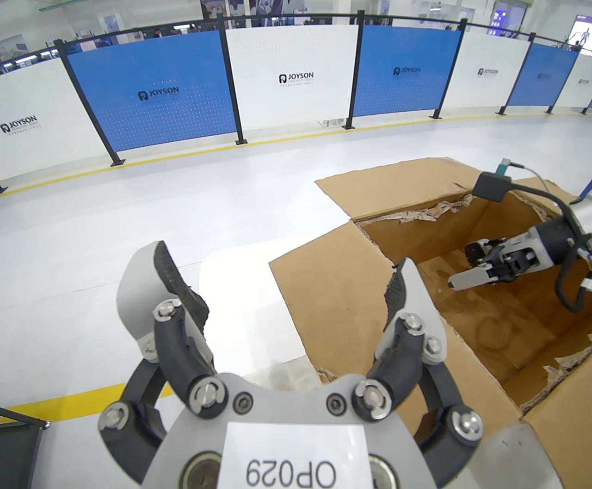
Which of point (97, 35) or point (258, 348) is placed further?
point (97, 35)

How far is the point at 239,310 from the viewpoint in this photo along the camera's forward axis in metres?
0.399

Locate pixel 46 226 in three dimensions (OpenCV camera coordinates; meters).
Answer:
(-1.920, -0.184, 1.640)

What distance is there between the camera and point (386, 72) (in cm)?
257.1

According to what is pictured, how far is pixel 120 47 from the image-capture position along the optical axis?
1.810 meters

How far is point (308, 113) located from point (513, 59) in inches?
133.59

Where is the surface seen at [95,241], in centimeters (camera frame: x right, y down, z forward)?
(-132.7, -5.0, 147.9)

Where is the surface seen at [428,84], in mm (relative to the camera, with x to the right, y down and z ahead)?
(1898, -2189, 2797)

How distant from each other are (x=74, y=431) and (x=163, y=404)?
0.370m

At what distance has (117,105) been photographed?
208.7 cm

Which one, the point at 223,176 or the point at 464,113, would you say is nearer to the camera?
the point at 223,176

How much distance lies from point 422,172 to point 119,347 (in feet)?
4.265

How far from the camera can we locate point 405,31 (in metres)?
2.313

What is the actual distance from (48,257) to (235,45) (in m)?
2.406

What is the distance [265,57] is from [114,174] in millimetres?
1965

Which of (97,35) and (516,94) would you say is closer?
(97,35)

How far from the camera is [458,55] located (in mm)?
2696

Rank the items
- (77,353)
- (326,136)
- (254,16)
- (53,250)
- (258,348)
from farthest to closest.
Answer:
(326,136) → (254,16) → (53,250) → (77,353) → (258,348)

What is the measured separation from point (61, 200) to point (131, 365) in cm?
194.8

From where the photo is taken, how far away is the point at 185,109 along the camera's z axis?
2284 millimetres

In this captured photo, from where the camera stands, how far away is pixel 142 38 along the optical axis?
1829mm

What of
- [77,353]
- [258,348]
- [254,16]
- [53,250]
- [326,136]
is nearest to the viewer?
[258,348]

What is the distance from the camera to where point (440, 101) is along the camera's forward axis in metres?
2.989
